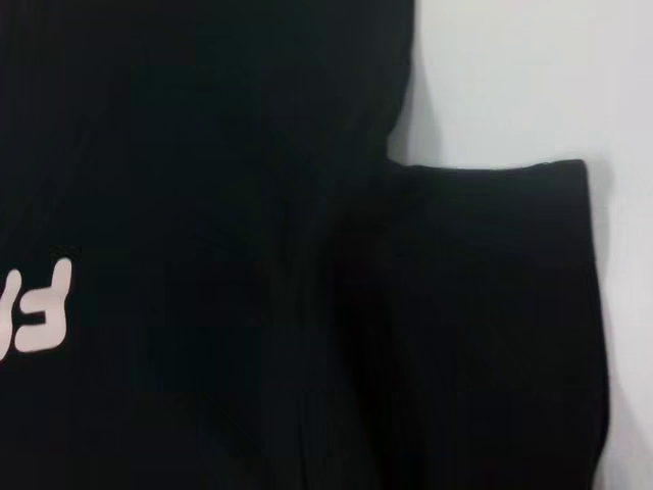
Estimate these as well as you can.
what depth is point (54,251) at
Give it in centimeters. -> 33.0 centimetres
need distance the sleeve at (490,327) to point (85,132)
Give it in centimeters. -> 25.3 centimetres
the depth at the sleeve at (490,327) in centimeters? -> 22.0 centimetres
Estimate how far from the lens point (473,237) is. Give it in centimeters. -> 23.0 centimetres
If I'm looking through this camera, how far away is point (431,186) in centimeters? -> 24.6 centimetres
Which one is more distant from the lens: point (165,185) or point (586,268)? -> point (165,185)
